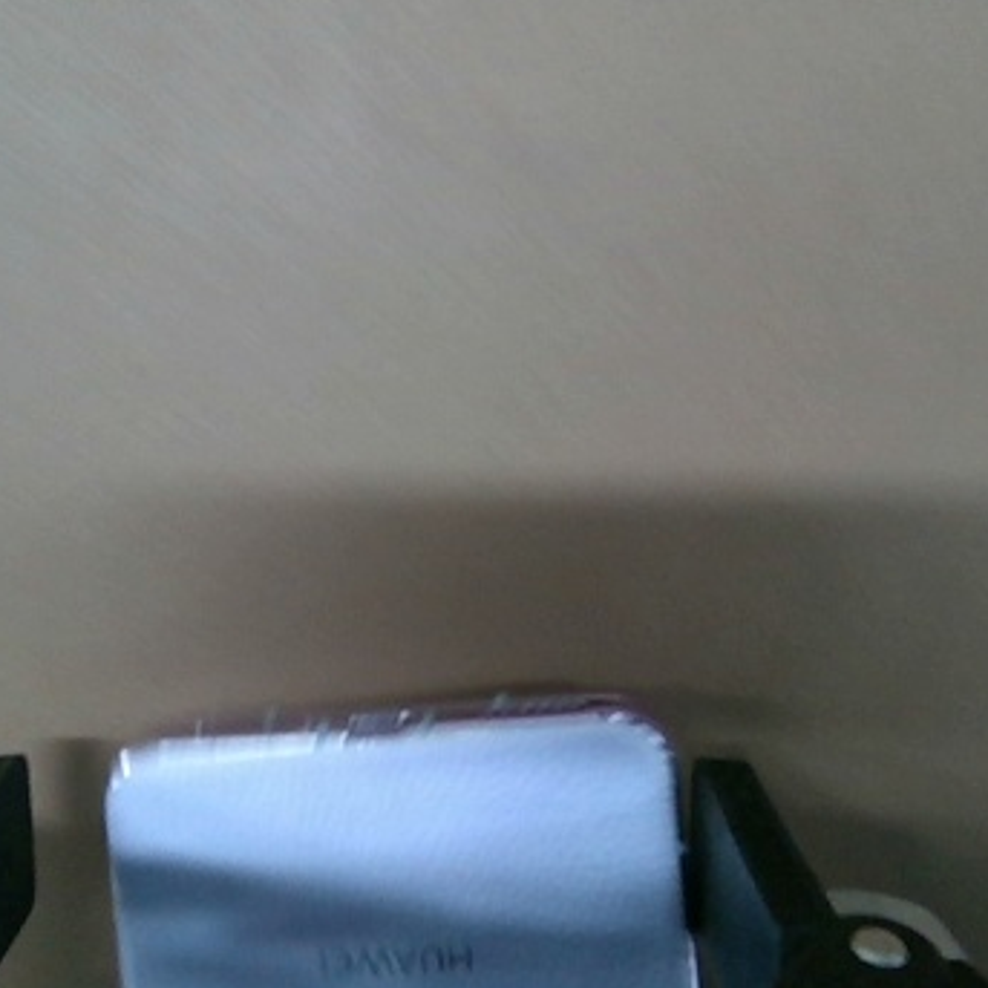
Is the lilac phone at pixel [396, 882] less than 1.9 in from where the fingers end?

Yes.

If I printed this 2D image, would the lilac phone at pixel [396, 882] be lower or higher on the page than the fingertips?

Lower.

